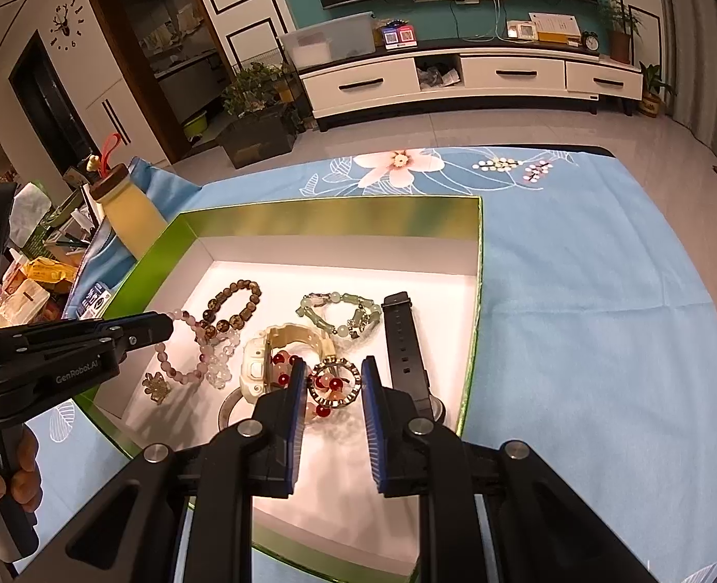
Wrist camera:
Taking depth into account, the spot at pixel (522, 57) and the spot at pixel (544, 419) are one thousand seven hundred fifty-four millimetres apart.
The spot at pixel (141, 132) appears at a camera distance of one thousand nine hundred forty-one millimetres.
Checking the spot at pixel (504, 219) against the spot at pixel (522, 57), the farther from the camera turns out to be the spot at pixel (522, 57).
The spot at pixel (141, 132) and the spot at pixel (392, 453) are two thousand nine hundred twenty-nine millimetres apart.
From the viewpoint of this photo, the spot at pixel (445, 316) is two hundred sixteen millimetres away.
The z-distance from the camera to the spot at pixel (544, 419) is one hundred fifty-four millimetres.
